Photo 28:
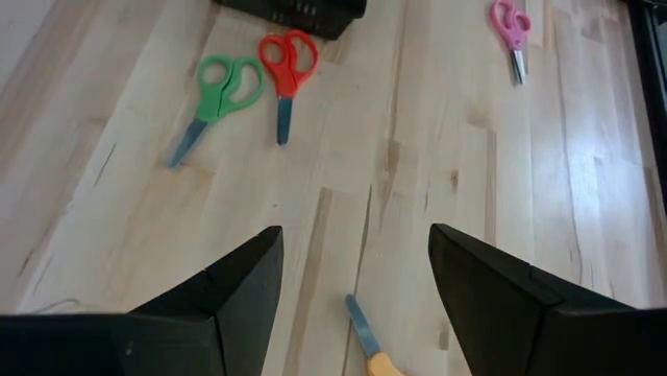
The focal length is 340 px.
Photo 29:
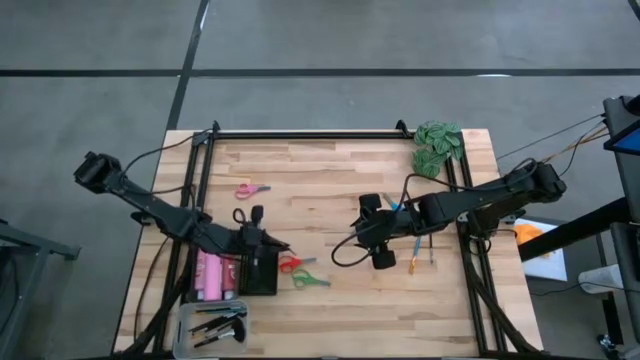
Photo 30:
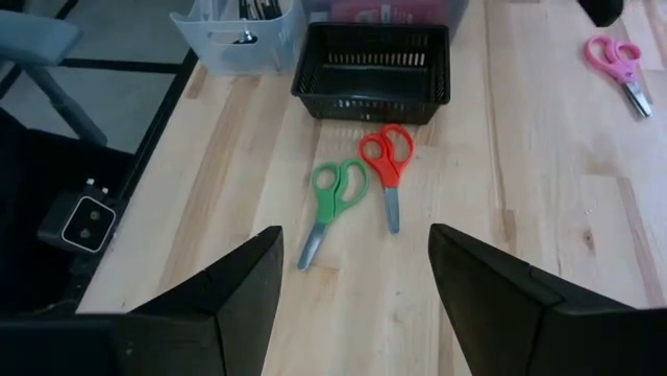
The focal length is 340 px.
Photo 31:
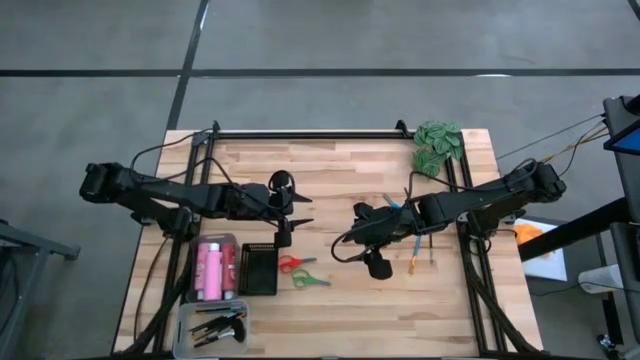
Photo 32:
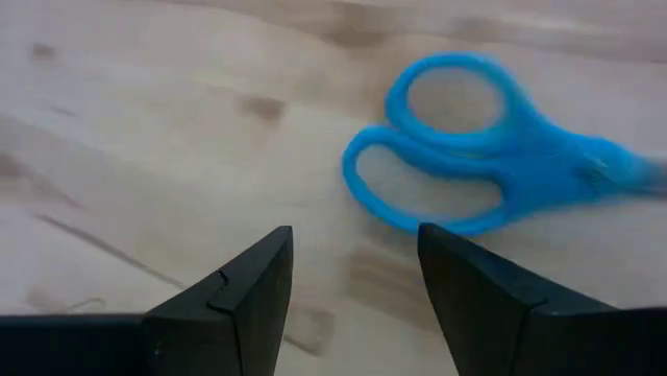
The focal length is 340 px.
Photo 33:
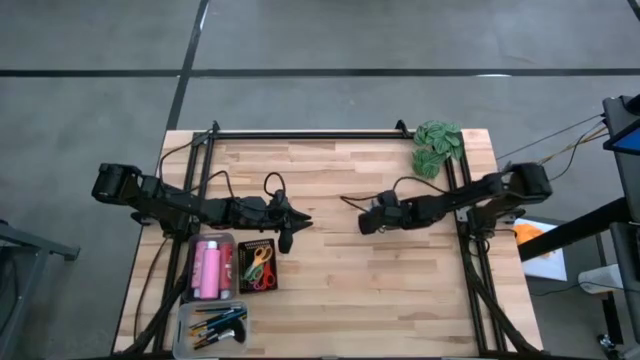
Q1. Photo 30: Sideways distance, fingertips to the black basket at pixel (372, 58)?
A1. 0.038 metres to the right

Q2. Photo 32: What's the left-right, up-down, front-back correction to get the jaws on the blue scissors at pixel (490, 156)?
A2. 0.041 metres to the right, 0.025 metres up, 0.011 metres forward

